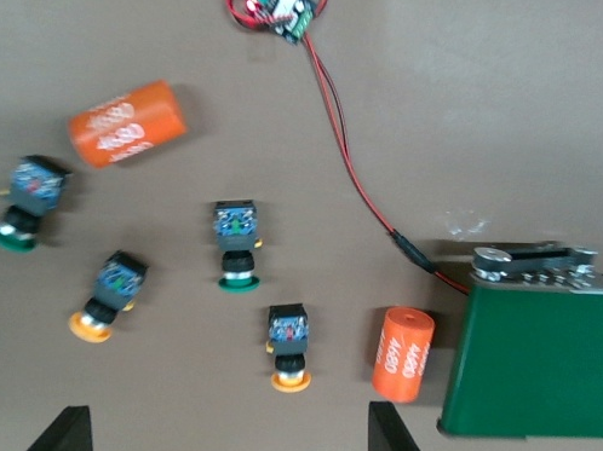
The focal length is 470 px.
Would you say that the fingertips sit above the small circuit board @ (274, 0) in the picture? No.
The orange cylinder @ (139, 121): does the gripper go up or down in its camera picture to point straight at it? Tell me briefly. Up from the camera's view.
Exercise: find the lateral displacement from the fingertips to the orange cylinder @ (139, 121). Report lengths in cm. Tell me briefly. Something like 8.3 centimeters left.
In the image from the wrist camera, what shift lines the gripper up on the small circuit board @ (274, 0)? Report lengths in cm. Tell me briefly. The move is 1.9 centimeters right and 22.7 centimeters up.
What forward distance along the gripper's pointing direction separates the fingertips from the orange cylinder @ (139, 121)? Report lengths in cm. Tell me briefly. Around 20.3 centimeters forward.
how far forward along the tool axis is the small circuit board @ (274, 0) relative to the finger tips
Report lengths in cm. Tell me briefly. 21.7 centimeters more.
